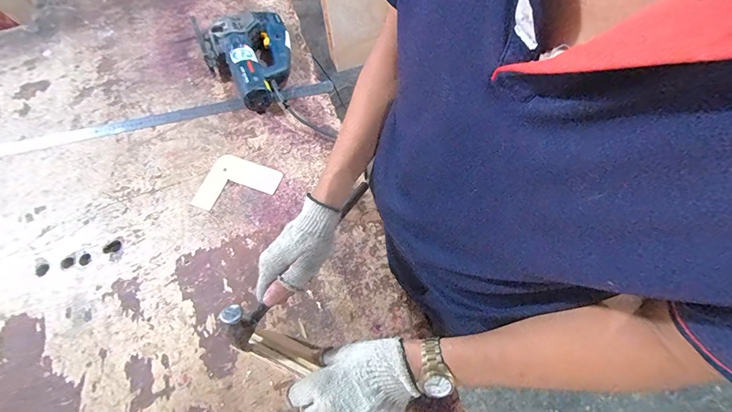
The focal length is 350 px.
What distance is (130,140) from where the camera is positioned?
71.2 centimetres

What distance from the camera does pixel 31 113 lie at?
0.763m

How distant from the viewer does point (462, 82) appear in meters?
0.251

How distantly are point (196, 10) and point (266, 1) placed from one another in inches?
6.72

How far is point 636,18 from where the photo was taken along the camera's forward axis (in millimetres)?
130

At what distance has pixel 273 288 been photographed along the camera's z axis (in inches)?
15.86

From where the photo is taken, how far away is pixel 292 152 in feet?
2.292

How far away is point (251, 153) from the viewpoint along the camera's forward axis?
2.307ft

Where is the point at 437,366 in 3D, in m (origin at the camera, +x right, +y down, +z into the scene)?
(0.072, 0.161, 0.347)

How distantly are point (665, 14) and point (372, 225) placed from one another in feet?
1.753

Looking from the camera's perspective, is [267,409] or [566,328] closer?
[566,328]

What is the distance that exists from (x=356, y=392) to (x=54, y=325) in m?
0.563

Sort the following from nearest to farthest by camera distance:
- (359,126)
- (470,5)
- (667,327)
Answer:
(470,5) → (667,327) → (359,126)

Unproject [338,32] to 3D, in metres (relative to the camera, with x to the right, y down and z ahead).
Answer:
(-0.114, -0.726, 1.447)

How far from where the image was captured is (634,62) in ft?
0.426

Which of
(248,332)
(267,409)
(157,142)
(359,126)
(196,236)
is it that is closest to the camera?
(248,332)

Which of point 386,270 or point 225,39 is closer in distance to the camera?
point 386,270

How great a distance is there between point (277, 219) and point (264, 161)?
0.132m

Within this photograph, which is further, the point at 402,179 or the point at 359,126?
the point at 359,126

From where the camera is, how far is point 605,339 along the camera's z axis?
0.304m

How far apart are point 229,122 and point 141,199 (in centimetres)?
22.9

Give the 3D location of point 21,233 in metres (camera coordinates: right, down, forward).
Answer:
(-0.648, 0.052, 0.651)

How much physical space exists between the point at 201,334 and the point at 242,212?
0.720 ft
